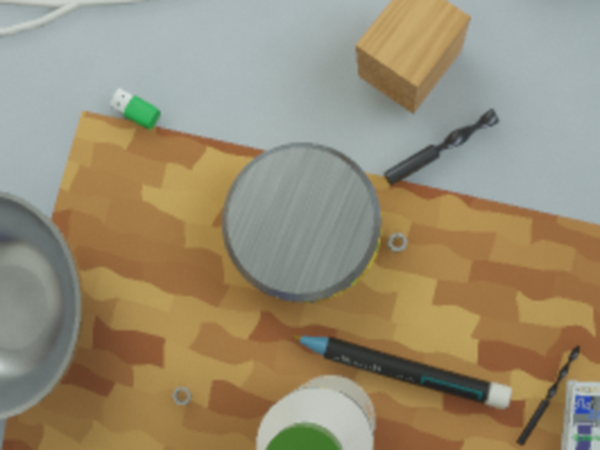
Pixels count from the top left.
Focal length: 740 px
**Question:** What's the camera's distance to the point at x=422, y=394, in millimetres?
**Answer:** Close to 402 millimetres.

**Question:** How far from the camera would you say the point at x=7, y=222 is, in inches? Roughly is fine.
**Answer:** Looks like 17 inches.

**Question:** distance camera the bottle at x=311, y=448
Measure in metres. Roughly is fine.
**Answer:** Approximately 0.26 metres.

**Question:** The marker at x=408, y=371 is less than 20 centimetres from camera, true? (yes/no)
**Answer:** No.

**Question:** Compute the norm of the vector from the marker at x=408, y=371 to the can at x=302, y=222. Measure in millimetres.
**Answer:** Roughly 98 millimetres in a straight line.

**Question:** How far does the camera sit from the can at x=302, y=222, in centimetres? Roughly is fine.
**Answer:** The camera is 39 centimetres from the can at x=302, y=222.

